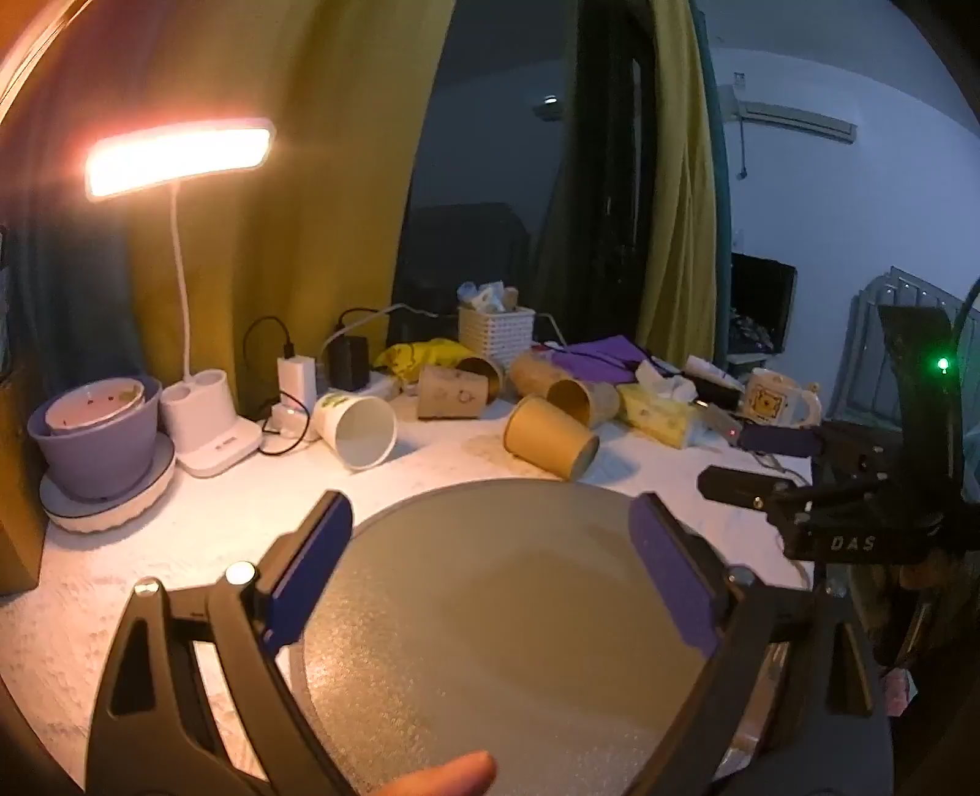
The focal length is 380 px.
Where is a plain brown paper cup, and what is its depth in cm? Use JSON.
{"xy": [542, 435], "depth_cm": 35.3}
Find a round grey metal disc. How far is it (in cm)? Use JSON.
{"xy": [501, 617], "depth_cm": 20.1}
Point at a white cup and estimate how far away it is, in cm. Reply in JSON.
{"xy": [359, 427], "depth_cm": 35.1}
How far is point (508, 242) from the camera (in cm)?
98.6
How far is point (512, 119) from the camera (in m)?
0.862
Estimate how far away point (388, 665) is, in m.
0.160
